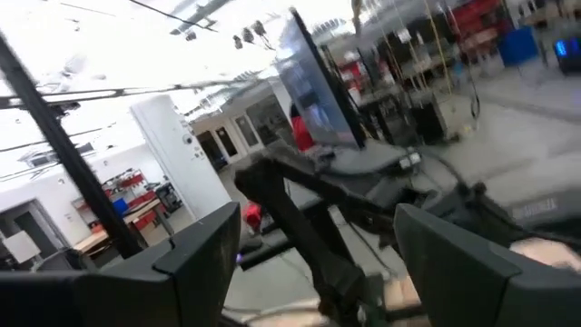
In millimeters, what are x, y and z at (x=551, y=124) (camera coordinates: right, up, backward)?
(2539, 384, -2852)

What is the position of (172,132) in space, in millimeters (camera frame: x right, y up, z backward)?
(-1712, 465, -4262)

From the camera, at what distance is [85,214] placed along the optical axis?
5309 mm

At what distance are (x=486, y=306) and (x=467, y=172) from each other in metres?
3.178

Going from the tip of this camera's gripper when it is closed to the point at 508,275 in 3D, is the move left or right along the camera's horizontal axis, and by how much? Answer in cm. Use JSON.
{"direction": "right", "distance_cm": 3.3}

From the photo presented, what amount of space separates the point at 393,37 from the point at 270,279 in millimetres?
4248

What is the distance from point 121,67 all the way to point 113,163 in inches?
68.58

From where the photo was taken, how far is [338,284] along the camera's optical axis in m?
0.523

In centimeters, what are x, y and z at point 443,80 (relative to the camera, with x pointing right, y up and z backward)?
(257.3, 141.2, -494.4)

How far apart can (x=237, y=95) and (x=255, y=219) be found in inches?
163.80

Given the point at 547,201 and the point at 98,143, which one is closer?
the point at 547,201

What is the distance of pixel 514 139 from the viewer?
293.5 cm

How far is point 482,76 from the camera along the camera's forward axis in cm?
501.6

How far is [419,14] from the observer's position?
478.1 cm

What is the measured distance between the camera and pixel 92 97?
3.246m

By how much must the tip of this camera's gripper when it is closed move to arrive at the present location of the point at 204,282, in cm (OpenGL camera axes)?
(-3.2, -1.1, 3.5)

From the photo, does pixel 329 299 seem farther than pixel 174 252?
Yes

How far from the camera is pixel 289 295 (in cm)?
226.9

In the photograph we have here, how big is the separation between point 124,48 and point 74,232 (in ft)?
11.523

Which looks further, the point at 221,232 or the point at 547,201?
the point at 547,201

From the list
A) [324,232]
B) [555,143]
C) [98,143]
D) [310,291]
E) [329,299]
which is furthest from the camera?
[98,143]

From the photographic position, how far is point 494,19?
15.529 ft

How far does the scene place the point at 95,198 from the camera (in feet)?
1.911

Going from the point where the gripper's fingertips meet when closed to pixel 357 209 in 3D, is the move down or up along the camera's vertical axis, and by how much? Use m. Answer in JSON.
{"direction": "down", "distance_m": 0.044}

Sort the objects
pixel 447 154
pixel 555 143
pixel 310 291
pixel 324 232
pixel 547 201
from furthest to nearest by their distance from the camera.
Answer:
pixel 447 154, pixel 555 143, pixel 310 291, pixel 547 201, pixel 324 232

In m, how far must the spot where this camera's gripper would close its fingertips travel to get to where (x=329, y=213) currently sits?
0.980

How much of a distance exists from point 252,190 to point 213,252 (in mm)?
461
